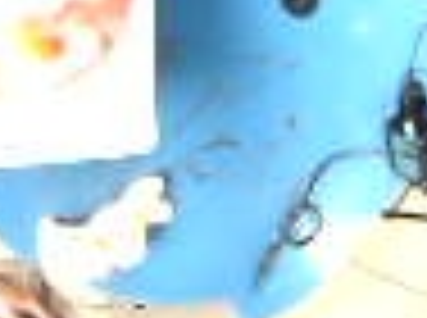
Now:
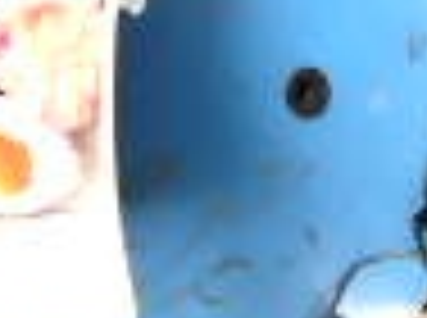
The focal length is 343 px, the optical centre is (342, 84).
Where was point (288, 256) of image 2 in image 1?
[271, 140]
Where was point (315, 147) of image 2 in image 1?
[303, 44]
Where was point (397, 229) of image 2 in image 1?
[369, 129]
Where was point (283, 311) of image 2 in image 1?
[263, 192]
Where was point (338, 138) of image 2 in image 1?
[324, 39]
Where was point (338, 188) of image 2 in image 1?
[320, 84]
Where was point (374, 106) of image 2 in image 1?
[359, 15]
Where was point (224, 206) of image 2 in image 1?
[218, 87]
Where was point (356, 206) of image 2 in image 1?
[335, 104]
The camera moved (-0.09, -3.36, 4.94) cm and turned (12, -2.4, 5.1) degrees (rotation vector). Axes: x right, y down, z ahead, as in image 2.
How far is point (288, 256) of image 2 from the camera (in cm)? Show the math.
Match in image 1: (271, 140)
Lens distortion: too large to triangulate
Depth by eye ≈ 40.6 cm
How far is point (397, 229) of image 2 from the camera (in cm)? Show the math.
Match in image 1: (369, 129)
Lens distortion: too large to triangulate
Depth by eye ≈ 54.7 cm
